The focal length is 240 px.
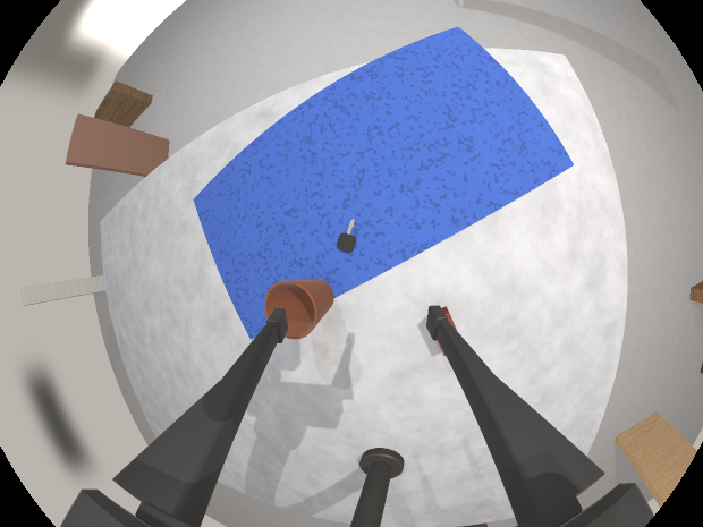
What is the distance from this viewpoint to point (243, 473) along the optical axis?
51.6 cm

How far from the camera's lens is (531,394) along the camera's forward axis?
0.302m

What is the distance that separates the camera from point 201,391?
510 mm

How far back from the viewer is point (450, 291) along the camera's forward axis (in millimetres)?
335

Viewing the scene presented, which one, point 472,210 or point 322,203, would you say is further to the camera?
point 322,203

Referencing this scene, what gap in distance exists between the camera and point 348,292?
0.376 m

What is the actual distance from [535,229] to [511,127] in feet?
0.539

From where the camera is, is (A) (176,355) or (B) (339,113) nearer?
(B) (339,113)

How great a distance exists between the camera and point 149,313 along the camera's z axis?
21.75 inches

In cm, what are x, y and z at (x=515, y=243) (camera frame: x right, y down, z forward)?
(24.0, -3.1, 30.3)

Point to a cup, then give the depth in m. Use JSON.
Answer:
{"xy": [301, 304], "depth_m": 0.380}

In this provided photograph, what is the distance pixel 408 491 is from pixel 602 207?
2.261ft

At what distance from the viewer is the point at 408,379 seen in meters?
0.360

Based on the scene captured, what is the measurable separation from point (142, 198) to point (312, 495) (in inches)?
38.91

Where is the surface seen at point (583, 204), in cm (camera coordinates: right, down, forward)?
(37.4, -9.6, 26.1)

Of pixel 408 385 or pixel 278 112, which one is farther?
pixel 278 112

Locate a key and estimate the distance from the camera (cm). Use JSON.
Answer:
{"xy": [347, 239], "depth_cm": 36.6}

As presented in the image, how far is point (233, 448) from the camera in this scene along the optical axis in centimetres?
50.7

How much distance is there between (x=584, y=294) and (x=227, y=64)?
2336 millimetres
